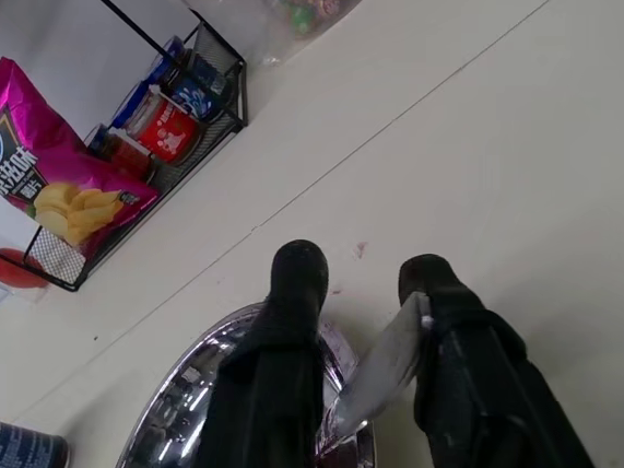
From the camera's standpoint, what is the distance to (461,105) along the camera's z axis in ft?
0.683

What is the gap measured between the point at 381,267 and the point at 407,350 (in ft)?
0.357

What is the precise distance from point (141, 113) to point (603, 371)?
17.71 inches

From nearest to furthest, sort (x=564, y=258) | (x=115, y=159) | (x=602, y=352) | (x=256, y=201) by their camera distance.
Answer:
(x=602, y=352) < (x=564, y=258) < (x=256, y=201) < (x=115, y=159)

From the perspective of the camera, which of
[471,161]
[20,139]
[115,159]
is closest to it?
[471,161]

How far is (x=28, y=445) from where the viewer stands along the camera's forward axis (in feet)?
0.855

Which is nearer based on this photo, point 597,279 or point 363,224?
point 597,279

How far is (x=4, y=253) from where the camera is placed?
591 millimetres

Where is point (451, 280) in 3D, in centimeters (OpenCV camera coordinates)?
(2.9, 1.0, 8.7)

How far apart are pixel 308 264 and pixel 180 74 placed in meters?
0.404

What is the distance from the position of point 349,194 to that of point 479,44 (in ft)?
0.341

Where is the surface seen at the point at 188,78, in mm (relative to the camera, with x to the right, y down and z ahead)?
(-122, -154, 428)

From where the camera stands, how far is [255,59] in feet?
1.512

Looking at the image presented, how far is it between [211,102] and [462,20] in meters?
0.291

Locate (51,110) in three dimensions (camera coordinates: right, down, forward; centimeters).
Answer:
(-26.5, -12.6, 44.0)

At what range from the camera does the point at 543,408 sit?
5.9cm

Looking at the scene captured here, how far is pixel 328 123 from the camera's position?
296mm

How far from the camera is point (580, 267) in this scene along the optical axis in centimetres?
12.5

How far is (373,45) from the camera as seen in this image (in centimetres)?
31.5

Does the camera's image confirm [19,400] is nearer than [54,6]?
Yes

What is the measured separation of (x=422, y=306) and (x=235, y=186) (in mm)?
287

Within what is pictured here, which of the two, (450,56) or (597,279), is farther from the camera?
(450,56)

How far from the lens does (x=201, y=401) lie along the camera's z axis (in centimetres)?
20.1
